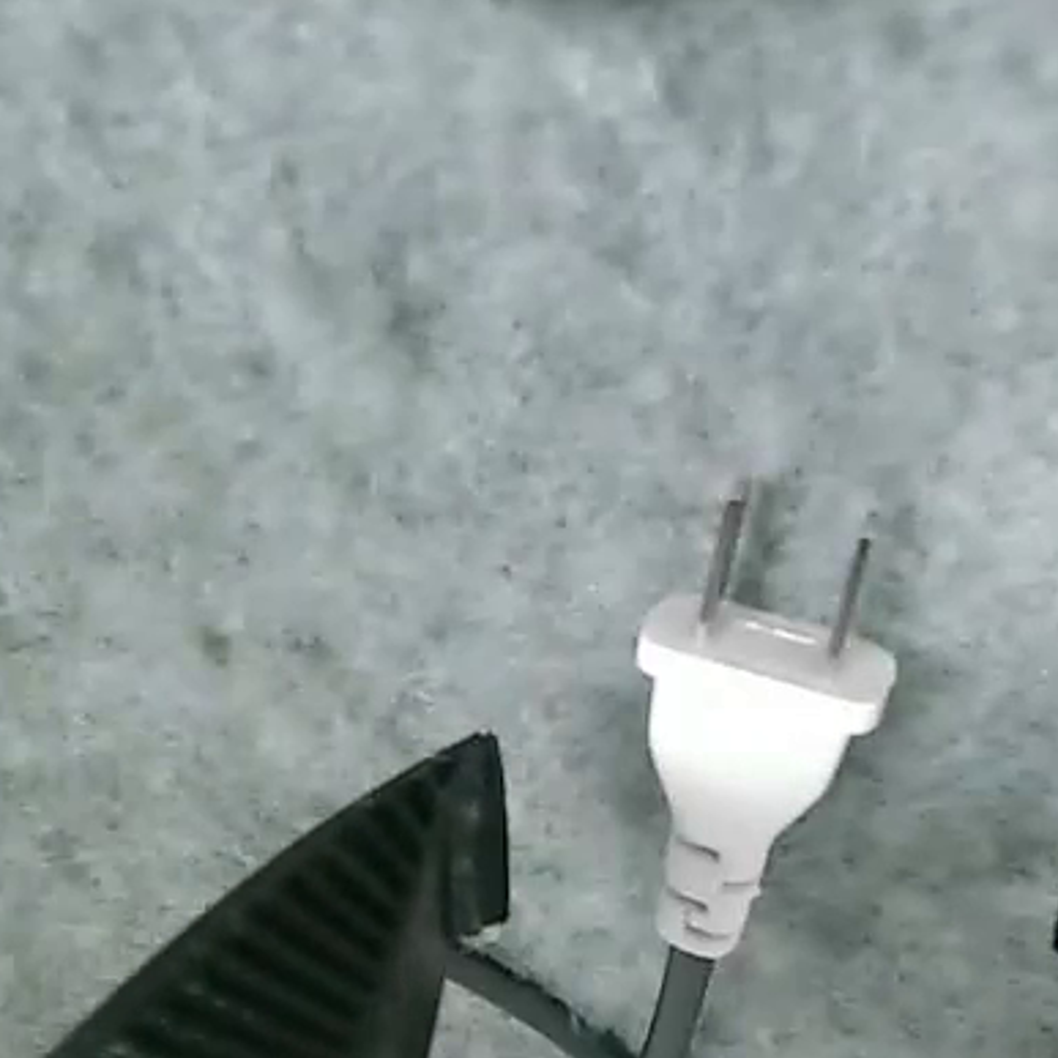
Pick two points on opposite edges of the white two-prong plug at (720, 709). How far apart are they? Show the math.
Physical size ≈ 2.3 cm
Edge pixels: (638, 657), (831, 781)
Size in pixels = √((831 - 638)² + (781 - 657)²) = 229 px
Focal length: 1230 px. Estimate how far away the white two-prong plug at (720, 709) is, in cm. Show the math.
Distance = focal length · physical size / size in pixels = 1230 · 2.3 / 229 = 12.4 cm
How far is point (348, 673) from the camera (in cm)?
14.3
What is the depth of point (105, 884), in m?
0.17
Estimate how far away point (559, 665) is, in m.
0.14
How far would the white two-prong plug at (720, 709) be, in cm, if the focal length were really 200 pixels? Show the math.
Distance = focal length · physical size / size in pixels = 200 · 2.3 / 229 = 2.0 cm
